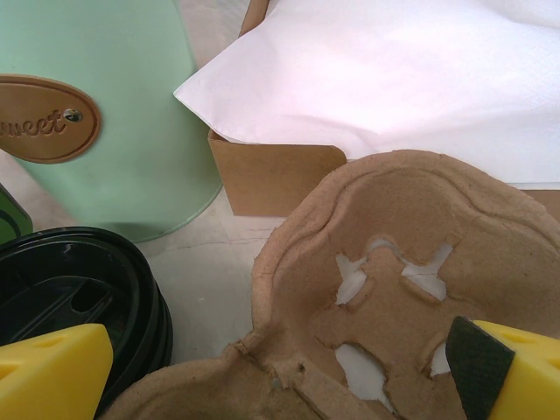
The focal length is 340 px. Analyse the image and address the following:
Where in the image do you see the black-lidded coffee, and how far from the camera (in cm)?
(79,288), 15.3 cm

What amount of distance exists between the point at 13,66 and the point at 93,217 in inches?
3.29

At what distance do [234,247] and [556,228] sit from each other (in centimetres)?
13.7

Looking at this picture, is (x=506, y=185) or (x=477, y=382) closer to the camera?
(x=477, y=382)

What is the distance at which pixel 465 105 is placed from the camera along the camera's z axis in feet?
0.546

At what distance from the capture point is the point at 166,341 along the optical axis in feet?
0.451

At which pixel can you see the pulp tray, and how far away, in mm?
(394, 262), 165 mm

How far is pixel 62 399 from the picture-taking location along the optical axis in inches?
2.90

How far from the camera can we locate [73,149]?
0.138 meters

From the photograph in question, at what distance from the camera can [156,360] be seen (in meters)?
0.128

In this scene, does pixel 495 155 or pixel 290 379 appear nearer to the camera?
pixel 290 379

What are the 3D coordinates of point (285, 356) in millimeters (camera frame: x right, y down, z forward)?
(3, 47, 111)

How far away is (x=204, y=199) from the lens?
20.0 centimetres

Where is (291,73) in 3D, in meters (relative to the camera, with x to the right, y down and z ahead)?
(0.009, -0.080, 0.200)

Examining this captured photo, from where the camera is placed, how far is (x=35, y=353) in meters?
0.073

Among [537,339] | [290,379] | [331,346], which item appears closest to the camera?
[537,339]

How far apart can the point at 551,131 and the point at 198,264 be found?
18.0cm

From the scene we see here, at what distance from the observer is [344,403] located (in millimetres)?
102

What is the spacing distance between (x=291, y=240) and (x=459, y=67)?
0.464ft
